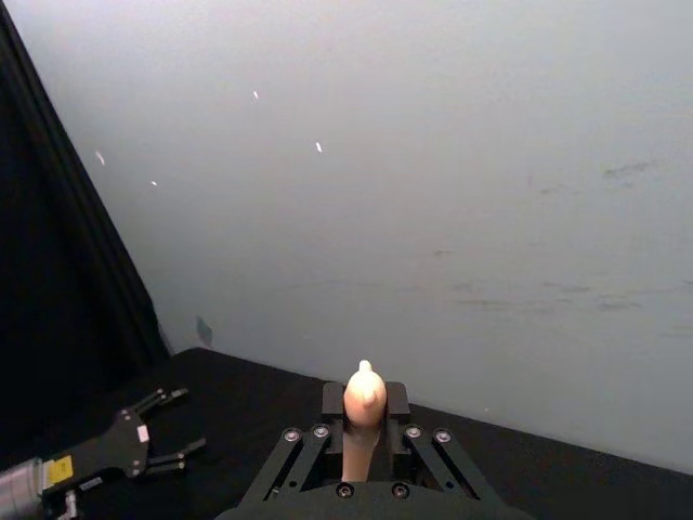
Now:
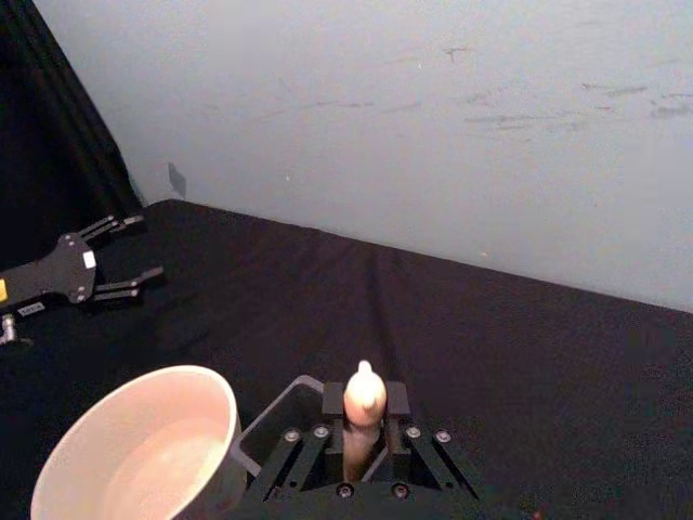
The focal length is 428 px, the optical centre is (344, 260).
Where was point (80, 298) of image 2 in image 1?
[135, 472]
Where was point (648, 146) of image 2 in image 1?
[601, 330]
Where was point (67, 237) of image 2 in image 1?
[124, 412]
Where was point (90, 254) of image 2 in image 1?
[143, 427]
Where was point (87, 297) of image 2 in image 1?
[141, 471]
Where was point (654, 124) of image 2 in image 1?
[602, 314]
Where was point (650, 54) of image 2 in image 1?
[586, 267]
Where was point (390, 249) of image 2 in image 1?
hidden
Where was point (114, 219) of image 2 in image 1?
[163, 392]
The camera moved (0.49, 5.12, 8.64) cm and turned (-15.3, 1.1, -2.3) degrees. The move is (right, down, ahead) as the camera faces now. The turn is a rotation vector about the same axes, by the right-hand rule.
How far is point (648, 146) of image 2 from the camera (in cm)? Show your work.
Match in image 1: (601, 330)
Lens distortion: small
With the camera's turn undone = (601, 330) rotated by (15.3, -1.1, 2.3) degrees = (587, 225)
Shift in y = 225 - 146 = 79 px
Pixels from centre = 225 - 260 = -35 px
Depth = (focal length * move down - pixels from centre * move ahead) / shift = (428 * 5.12 - (-35) * 8.64) / 79 = (2191.36 - (-302.4)) / 79 = 2493.76 / 79 = 31.6 cm
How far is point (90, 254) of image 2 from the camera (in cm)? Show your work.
Match in image 1: (143, 427)
Lens distortion: small
With the camera's turn undone = (143, 427) rotated by (15.3, -1.1, 2.3) degrees = (142, 298)
Shift in x = 142 - 90 = 52 px
Pixels from centre = 142 - 344 = -202 px
Depth = (focal length * move right - pixels from centre * move ahead) / shift = (428 * 0.49 - (-202) * 8.64) / 52 = (209.72 - (-1745.28)) / 52 = 1955 / 52 = 37.6 cm
